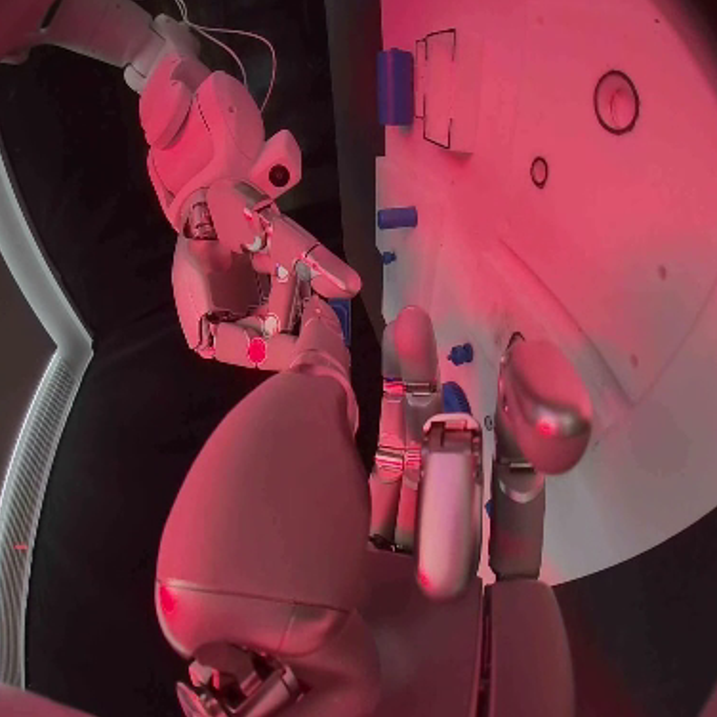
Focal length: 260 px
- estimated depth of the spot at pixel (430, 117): 6.3 in
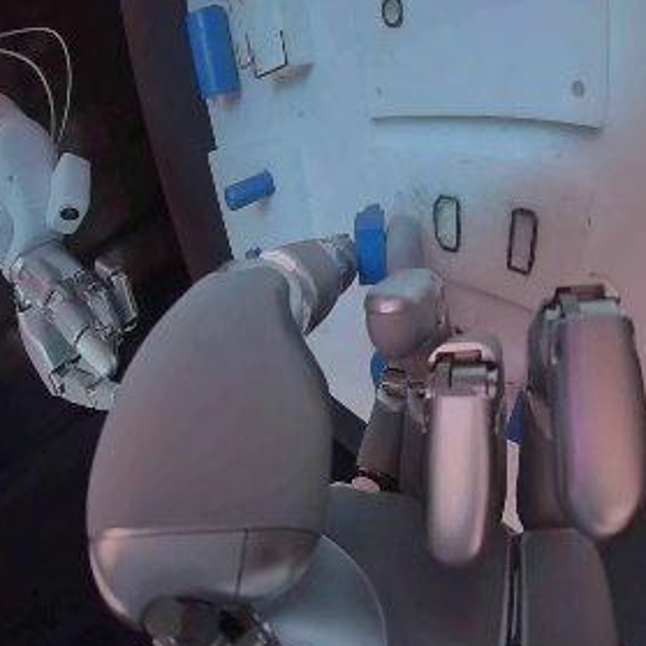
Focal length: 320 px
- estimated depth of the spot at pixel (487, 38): 3.4 in
